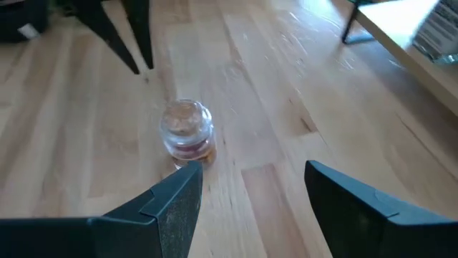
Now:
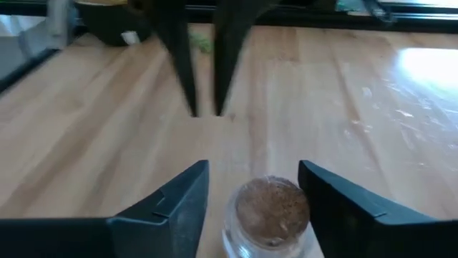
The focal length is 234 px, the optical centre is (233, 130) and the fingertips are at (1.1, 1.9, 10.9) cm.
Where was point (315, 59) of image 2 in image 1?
[205, 17]
